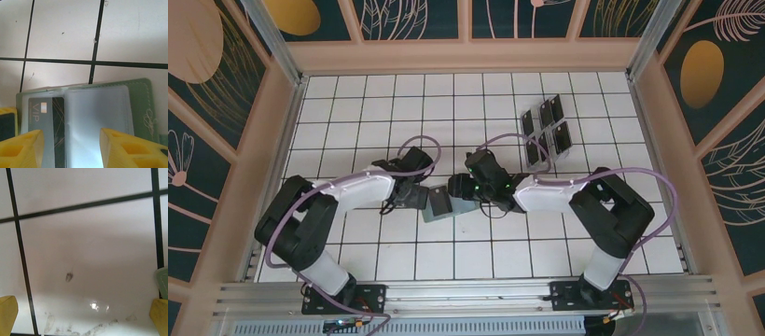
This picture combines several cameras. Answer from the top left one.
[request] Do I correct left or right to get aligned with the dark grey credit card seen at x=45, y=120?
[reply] Should be left.
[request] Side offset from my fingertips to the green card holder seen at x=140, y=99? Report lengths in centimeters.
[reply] Around 5 centimeters right.
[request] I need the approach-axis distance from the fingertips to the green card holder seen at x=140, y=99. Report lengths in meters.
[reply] It's 0.02 meters.
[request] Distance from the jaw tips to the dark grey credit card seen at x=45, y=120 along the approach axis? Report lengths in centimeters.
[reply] I'd say 5 centimeters.
